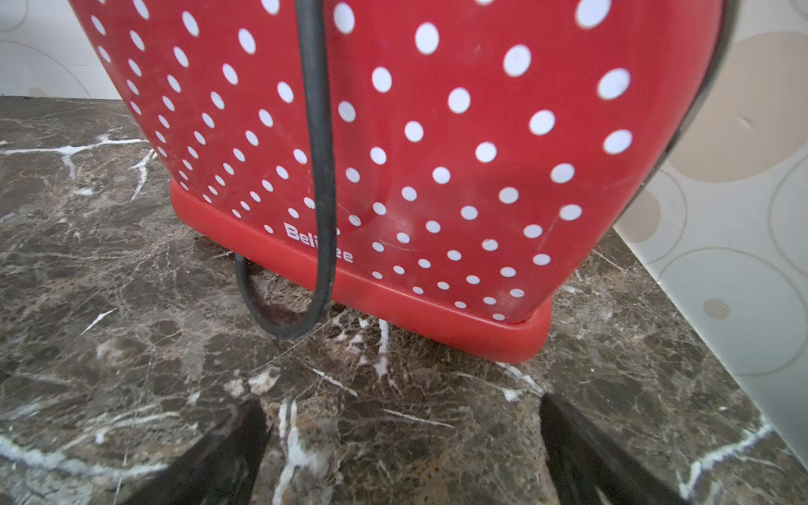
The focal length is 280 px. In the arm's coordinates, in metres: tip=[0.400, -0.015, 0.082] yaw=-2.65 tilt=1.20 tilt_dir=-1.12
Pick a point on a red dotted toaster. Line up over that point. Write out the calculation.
Red dotted toaster: pixel (509, 112)
Spot straight below the gripper: (390, 452)
Gap right in the image ≈ 0.023 m
Gap up in the image ≈ 0.055 m
Image right, in the arm's axes = (cos(yaw), sin(yaw)) = (cos(-2.65), sin(-2.65)) = (-0.882, -0.472)
Image up, in the arm's axes = (-sin(yaw), cos(yaw)) = (0.472, -0.882)
Move = gap right × image right + gap up × image up = 0.023 × (-0.882, -0.472) + 0.055 × (0.472, -0.882) = (0.006, -0.059) m
Target = tip + move = (0.400, -0.015) + (0.006, -0.059) = (0.406, -0.074) m
Distance to move = √(0.006² + (-0.059)²) = 0.059 m
Lined up to begin with (within 0.02 m)? 0.059 ≥ 0.02, so no
